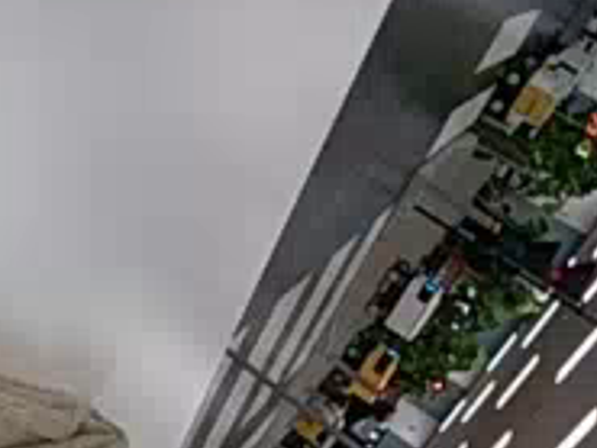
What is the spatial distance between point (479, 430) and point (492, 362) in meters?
0.757

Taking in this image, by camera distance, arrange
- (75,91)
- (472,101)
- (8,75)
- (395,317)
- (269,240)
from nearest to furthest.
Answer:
1. (8,75)
2. (75,91)
3. (269,240)
4. (472,101)
5. (395,317)

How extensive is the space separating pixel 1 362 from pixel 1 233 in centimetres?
9.3

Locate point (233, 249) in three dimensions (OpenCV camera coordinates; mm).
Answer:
(-51, 20, 541)

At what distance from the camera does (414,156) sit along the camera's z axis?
576.1cm

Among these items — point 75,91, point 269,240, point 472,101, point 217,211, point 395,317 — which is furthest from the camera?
point 395,317

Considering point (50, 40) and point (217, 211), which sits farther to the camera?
point (217, 211)

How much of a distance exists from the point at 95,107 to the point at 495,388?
320.25 inches

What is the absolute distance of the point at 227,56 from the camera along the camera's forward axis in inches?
14.15

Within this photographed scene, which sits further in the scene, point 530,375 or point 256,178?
point 530,375

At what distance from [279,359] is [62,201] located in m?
5.396

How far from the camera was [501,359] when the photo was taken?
26.141 ft

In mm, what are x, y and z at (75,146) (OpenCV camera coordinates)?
(-94, -33, 290)

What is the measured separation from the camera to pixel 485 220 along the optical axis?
7.908 meters

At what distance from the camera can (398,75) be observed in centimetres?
410.3

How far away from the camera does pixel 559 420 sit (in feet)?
21.350

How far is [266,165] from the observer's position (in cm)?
50.2

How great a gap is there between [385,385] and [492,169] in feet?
8.819

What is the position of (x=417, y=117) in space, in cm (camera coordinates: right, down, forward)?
(84.7, -76.3, 509.2)

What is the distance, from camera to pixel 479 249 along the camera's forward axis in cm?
789.8

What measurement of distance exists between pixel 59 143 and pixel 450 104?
5756 mm

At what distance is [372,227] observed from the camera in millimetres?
5914

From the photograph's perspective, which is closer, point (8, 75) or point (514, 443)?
point (8, 75)
